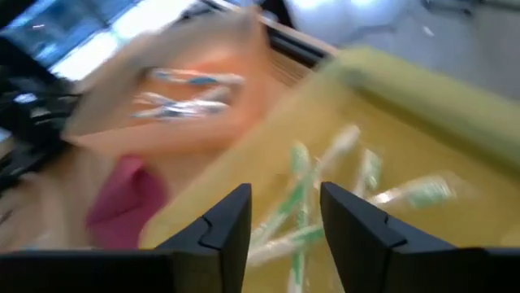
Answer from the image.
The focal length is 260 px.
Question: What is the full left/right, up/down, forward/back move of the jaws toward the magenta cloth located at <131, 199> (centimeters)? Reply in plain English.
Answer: Approximately 16 centimeters to the left, 11 centimeters down and 16 centimeters forward.

